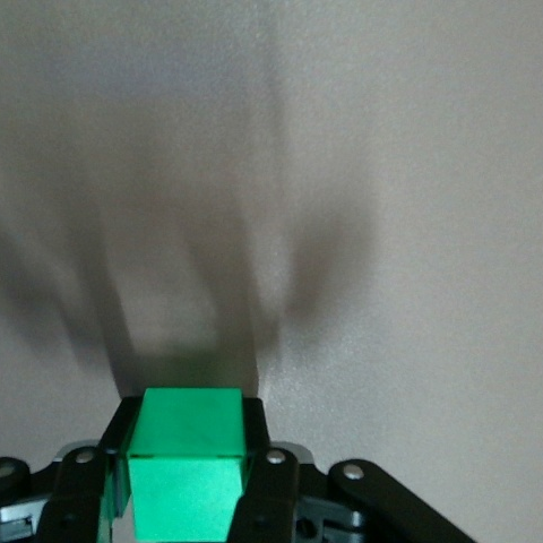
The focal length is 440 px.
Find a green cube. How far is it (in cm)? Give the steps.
Pixel: (187, 451)
Opposite edges: (128, 464), (244, 464)
Apparent span = 244 - 128 = 116 px
Physical span ~ 3.2 cm
Depth = focal length * physical span / apparent span = 440 * 3.2 / 116 = 12.1 cm
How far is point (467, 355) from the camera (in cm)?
14.4
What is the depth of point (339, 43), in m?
0.113
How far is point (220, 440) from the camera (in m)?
0.126
